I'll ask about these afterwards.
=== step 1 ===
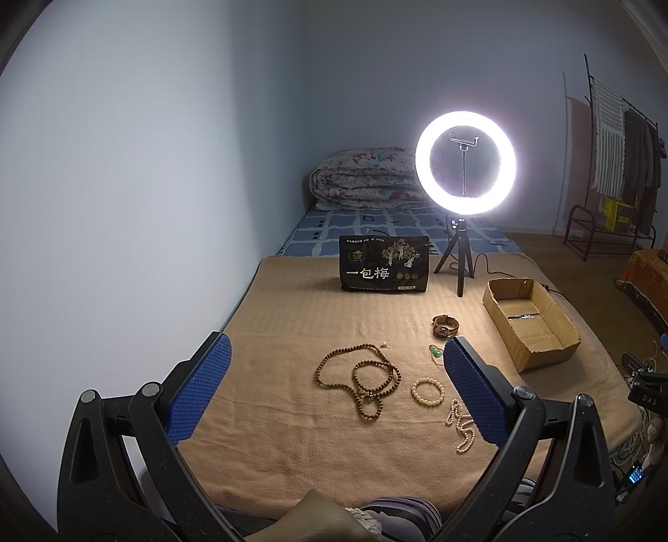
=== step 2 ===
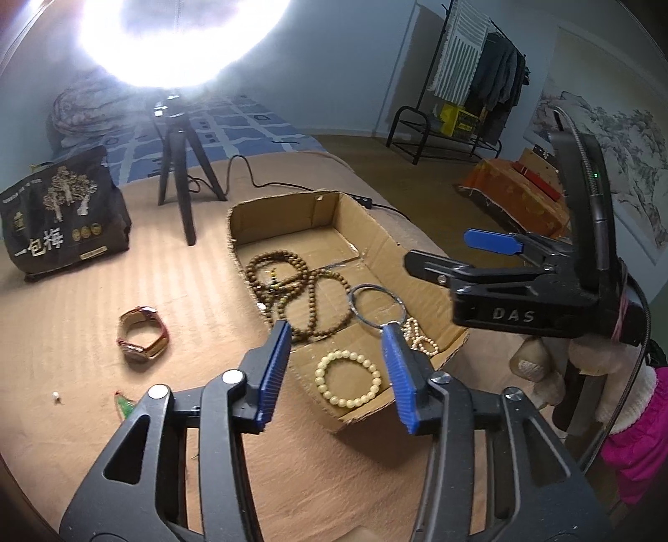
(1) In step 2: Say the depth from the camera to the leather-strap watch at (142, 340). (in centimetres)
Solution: 20.4cm.
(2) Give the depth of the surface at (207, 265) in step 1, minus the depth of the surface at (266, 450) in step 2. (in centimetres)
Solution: 37.4cm.
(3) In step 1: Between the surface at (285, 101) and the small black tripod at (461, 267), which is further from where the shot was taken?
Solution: The surface at (285, 101).
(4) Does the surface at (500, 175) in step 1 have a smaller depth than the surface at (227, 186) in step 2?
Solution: No.
